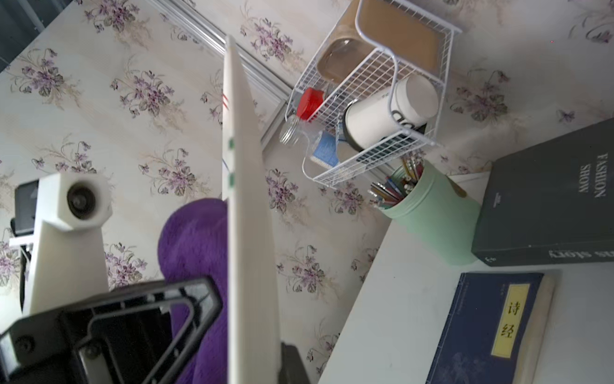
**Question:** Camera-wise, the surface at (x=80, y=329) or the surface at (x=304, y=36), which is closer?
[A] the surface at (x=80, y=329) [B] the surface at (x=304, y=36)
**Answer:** [A] the surface at (x=80, y=329)

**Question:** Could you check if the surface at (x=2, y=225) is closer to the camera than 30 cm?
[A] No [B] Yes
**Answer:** [A] No

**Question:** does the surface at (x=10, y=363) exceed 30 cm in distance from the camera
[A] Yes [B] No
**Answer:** [B] No

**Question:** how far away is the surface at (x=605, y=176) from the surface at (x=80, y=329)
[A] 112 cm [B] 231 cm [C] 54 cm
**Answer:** [C] 54 cm

